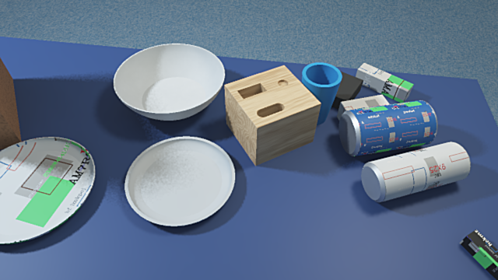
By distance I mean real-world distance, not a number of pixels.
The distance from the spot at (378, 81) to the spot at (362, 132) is 17.0 centimeters.
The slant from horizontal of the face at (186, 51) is 65 degrees.
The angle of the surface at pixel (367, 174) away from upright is 0 degrees.
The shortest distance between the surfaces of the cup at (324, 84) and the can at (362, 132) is 2.4 centimeters.
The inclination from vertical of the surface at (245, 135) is 0 degrees.
